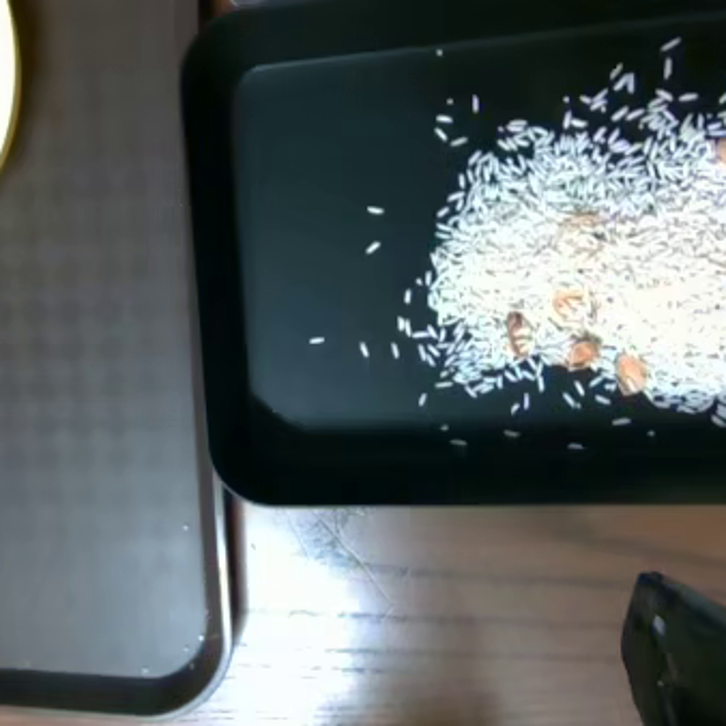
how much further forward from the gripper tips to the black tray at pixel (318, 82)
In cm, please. 23.6
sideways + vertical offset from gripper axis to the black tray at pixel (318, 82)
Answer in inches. right 0.8; up 2.6
